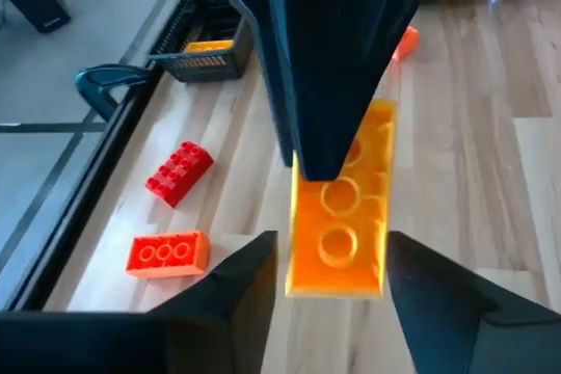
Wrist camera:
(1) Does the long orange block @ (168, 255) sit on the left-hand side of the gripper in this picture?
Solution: yes
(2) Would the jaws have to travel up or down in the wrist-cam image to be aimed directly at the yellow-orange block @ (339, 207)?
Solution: up
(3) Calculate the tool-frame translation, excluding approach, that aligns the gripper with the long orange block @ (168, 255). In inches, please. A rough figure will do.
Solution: left 5, down 4
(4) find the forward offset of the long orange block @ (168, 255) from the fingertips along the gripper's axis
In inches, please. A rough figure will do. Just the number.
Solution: 6
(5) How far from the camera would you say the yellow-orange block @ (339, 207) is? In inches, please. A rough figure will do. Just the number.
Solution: 4
